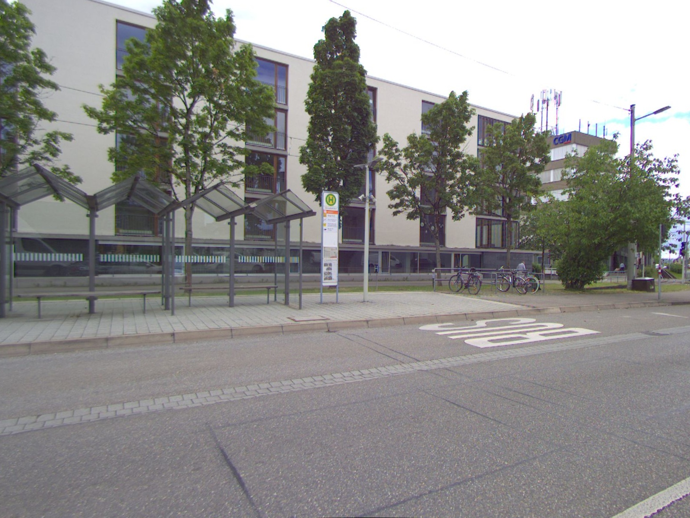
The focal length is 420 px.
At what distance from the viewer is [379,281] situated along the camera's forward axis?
975 inches

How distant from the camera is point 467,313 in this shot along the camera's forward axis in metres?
11.1

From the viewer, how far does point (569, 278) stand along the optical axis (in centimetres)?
1941

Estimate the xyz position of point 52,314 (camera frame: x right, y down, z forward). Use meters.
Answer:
(-5.92, 1.09, 8.99)

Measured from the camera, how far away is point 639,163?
17431 mm

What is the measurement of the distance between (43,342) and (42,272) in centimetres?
1597

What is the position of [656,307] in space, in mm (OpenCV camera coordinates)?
(10588, 1566, 13829)

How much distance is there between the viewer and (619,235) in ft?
61.9

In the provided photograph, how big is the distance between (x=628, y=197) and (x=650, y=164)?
218 cm

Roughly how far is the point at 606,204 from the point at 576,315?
30.2 ft

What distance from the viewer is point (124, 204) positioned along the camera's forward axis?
25079 mm

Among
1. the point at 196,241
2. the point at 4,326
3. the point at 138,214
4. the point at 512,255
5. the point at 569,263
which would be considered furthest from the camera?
the point at 512,255

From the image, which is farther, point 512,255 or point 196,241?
point 512,255

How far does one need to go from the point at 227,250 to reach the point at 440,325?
562 centimetres

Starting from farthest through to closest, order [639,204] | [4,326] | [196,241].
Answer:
[196,241]
[639,204]
[4,326]

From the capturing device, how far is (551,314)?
11.6m

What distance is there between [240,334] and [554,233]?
14.7m

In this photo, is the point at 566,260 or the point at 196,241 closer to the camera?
the point at 566,260

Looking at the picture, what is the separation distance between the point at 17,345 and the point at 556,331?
391 inches

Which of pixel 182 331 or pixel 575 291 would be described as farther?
pixel 575 291

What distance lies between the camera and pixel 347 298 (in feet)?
40.7

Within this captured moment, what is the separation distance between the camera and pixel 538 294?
50.4 ft

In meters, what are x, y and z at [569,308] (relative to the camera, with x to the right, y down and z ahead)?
(7.00, 1.48, 12.80)
